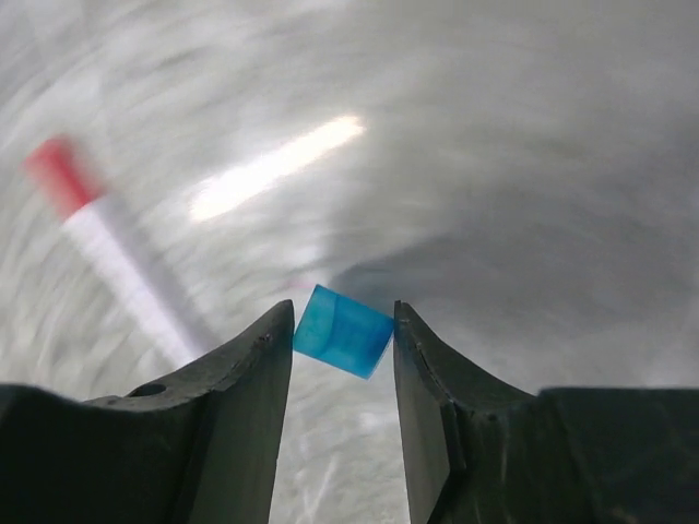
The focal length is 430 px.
Operator: What is the direct line distance between the point at (x=84, y=349) and the point at (x=578, y=139)? Answer in millimetres. Answer in JSON.
Robot: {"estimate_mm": 240}
Operator: In the actual world, the point at (x=282, y=461) is how far from the point at (x=351, y=90)? Answer in millimetres. Answer in JSON.
Robot: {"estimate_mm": 169}
Operator: Which object has the greater depth, the point at (x=84, y=349) or the point at (x=258, y=490)? Answer in JSON.
Robot: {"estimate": "point at (x=84, y=349)"}
Operator: Who's farther from the camera here, the point at (x=493, y=43) or the point at (x=282, y=461)? Answer in JSON.
Robot: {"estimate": "point at (x=282, y=461)"}
Operator: As seen in the photo, which lies farther from the camera: the point at (x=66, y=130) or the point at (x=351, y=90)? Answer in JSON.
Robot: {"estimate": "point at (x=66, y=130)"}
